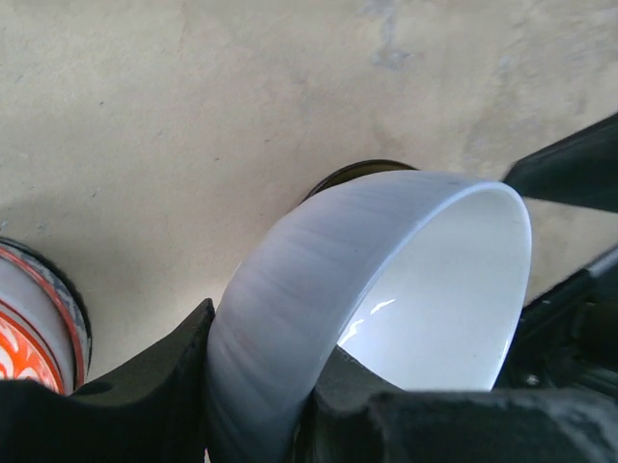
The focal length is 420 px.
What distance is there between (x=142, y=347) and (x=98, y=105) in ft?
0.513

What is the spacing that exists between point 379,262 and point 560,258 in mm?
393

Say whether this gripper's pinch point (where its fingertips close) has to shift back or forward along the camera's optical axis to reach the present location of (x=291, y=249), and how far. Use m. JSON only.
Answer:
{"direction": "back", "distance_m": 0.055}

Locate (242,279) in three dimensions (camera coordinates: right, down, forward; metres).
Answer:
(-0.016, 0.011, 0.097)

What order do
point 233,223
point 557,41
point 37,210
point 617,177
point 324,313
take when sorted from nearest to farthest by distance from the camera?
1. point 324,313
2. point 617,177
3. point 37,210
4. point 233,223
5. point 557,41

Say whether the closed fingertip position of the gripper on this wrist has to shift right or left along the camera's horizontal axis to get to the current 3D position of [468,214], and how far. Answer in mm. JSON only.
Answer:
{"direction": "right", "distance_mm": 70}

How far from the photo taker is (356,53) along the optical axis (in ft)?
1.019

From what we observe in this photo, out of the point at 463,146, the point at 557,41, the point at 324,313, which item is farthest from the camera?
the point at 557,41

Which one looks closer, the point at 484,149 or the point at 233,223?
the point at 233,223

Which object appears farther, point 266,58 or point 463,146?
point 463,146

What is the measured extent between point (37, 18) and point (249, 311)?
0.248m

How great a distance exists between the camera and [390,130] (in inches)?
12.80

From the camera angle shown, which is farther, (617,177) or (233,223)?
(233,223)

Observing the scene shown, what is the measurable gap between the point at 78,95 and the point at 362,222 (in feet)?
0.750

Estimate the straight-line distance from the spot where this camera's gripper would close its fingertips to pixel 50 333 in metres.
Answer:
0.079

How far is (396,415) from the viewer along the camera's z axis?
0.033 m

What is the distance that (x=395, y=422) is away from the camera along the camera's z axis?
1.31 inches

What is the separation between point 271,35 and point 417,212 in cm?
24.2

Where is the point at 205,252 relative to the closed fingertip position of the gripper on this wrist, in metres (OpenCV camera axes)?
(-0.051, -0.012, 0.128)

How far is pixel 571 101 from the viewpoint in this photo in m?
0.396

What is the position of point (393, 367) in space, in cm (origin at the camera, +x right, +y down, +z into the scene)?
(3.4, 5.5, 17.0)

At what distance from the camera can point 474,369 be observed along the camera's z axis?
0.162 m

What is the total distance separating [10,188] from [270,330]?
22.8 centimetres

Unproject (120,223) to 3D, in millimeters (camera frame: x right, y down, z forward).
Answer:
(-120, -5, 253)

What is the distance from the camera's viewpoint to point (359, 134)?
12.41 inches

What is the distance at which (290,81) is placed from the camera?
0.292 metres

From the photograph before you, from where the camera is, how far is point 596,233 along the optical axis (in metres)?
0.420
